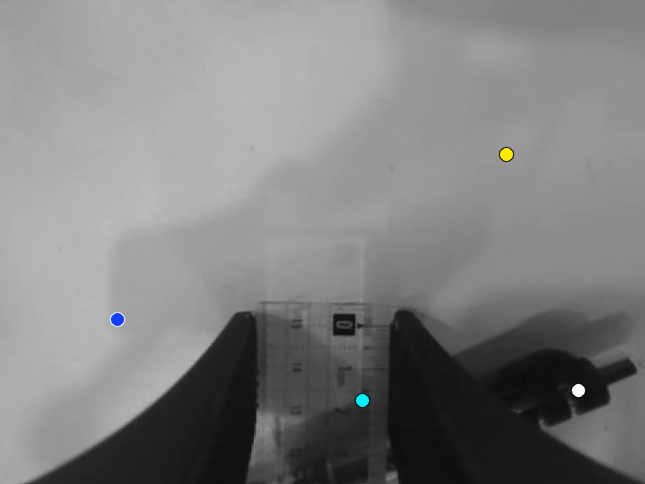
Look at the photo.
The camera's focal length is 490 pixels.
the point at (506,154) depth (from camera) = 11.9 cm
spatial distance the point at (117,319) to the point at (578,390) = 11.1 cm
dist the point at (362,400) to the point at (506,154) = 6.8 cm
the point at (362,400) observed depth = 11.9 cm
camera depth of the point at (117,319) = 12.3 cm
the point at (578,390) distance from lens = 11.5 cm
